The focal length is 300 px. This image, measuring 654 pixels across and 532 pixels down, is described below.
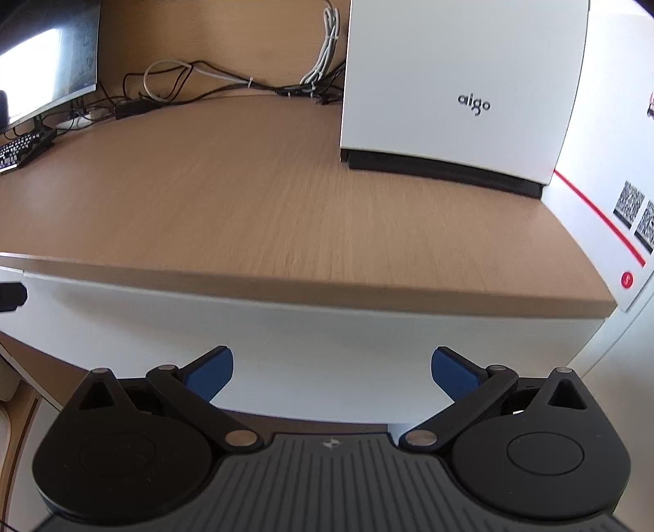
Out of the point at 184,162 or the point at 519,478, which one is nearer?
the point at 519,478

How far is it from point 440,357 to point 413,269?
0.055 m

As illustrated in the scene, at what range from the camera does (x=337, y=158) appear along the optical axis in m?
0.270

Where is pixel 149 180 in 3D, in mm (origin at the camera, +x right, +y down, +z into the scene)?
(-166, -90, 231)

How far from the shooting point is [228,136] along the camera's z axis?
1.057 ft

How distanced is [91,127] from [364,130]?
25.35 inches

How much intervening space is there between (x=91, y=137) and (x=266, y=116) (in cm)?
34.6

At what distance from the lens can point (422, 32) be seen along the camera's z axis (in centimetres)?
16.4

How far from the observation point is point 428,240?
18.0cm

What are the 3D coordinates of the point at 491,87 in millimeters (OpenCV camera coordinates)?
(128, -155, 185)

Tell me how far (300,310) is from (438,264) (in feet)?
0.263

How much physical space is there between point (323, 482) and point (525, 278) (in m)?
0.170

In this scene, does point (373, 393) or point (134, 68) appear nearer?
point (373, 393)

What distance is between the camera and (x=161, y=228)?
175 millimetres

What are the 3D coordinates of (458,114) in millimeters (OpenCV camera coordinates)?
(102, -134, 207)

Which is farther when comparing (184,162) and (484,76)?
(184,162)

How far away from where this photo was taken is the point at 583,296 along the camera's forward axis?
5.96 inches

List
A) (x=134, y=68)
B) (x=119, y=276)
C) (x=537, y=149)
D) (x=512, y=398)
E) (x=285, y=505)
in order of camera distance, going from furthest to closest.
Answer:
(x=134, y=68), (x=537, y=149), (x=119, y=276), (x=512, y=398), (x=285, y=505)

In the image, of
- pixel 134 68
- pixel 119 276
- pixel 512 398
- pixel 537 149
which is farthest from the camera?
pixel 134 68

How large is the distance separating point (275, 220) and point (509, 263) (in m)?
0.150

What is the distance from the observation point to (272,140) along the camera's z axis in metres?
0.309

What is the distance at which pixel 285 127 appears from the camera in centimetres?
35.1

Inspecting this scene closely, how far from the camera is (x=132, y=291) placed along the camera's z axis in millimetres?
157
